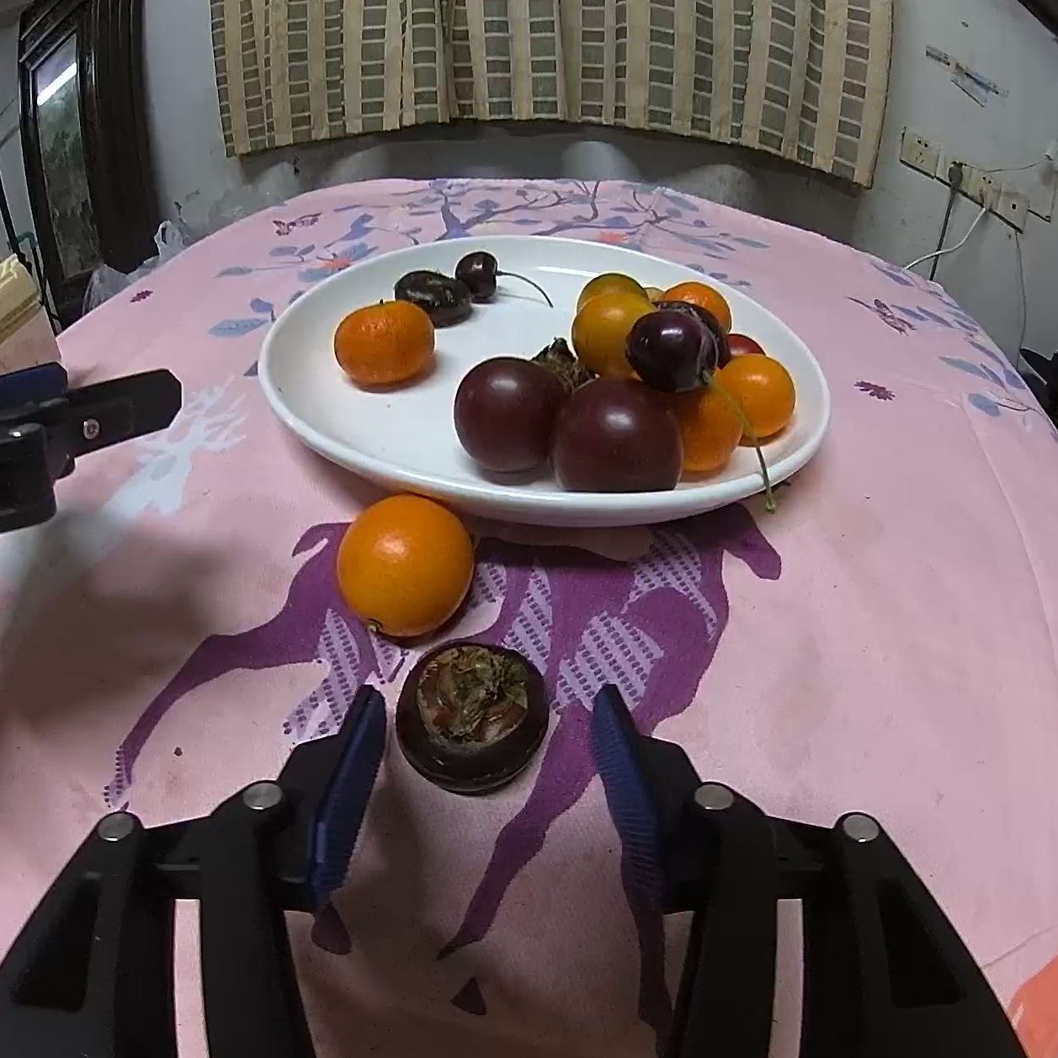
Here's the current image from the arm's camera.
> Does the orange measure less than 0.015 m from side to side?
No.
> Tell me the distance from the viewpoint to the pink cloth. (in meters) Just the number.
0.139
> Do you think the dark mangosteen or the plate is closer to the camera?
dark mangosteen
